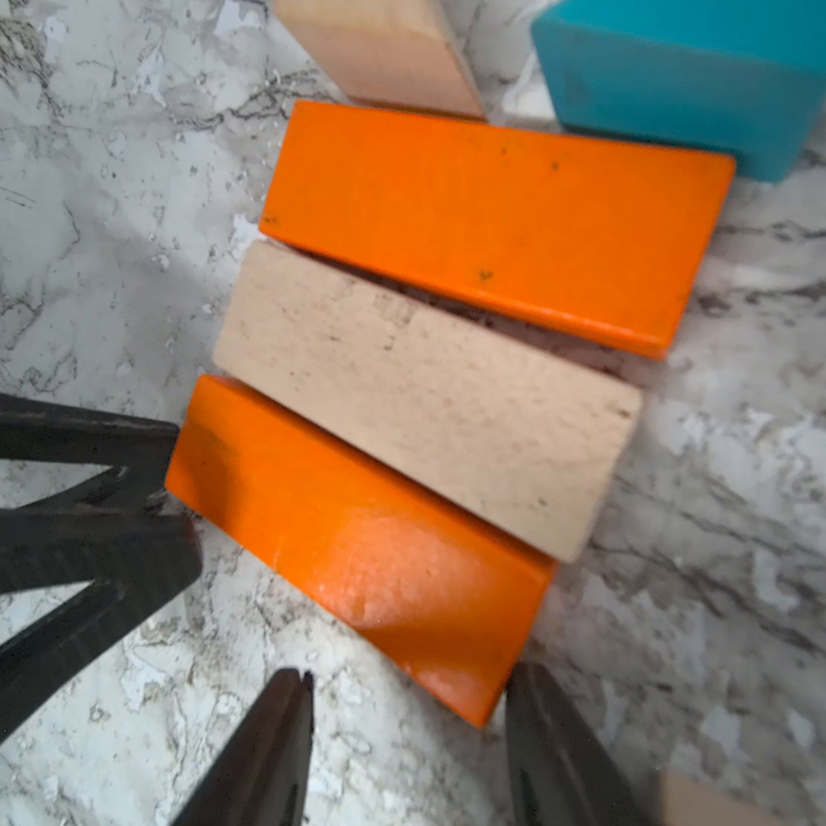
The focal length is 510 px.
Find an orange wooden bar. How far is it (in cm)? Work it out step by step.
Pixel: (414, 570)
Edge pixels: (315, 599), (389, 468)
Size in pixels = √((389 - 315)² + (599 - 468)²) = 150 px
Actual size ≈ 2.8 cm
Distance from the camera = focal length · actual size / size in pixels = 510 · 2.8 / 150 = 9.5 cm
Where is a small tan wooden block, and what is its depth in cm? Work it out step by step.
Pixel: (494, 421)
Edge pixels: (388, 464), (451, 314)
Size in pixels = √((451 - 388)² + (464 - 314)²) = 163 px
Actual size ≈ 2.8 cm
Distance from the camera = focal length · actual size / size in pixels = 510 · 2.8 / 163 = 8.8 cm
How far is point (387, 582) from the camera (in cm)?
9.2
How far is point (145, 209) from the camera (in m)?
0.148
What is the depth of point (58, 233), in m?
0.165
